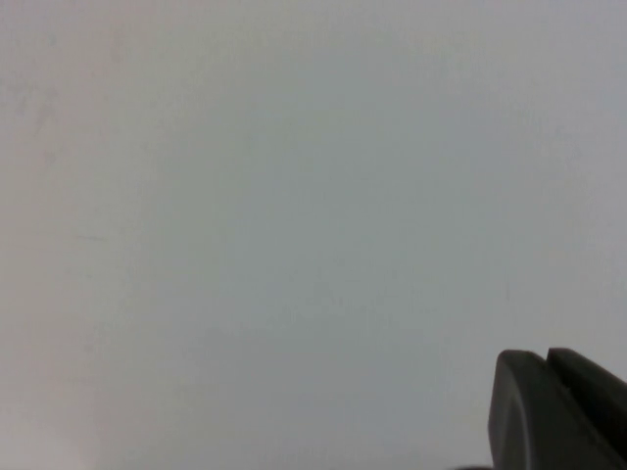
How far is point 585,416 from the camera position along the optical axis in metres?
0.087

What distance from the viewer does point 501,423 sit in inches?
4.22

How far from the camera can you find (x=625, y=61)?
1.294 ft

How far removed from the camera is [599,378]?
97 millimetres

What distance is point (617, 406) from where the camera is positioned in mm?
87

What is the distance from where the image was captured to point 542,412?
3.35 inches

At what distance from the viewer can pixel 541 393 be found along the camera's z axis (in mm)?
91

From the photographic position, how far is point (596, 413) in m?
0.090
